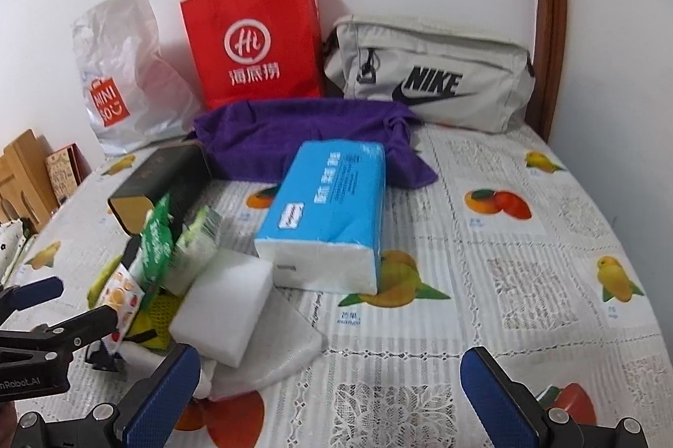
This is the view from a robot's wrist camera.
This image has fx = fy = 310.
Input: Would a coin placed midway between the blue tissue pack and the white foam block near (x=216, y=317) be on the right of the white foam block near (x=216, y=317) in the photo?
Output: yes
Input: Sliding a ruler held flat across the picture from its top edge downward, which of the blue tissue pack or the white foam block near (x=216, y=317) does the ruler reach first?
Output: the blue tissue pack
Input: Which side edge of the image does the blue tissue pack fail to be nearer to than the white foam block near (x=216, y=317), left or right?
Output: left
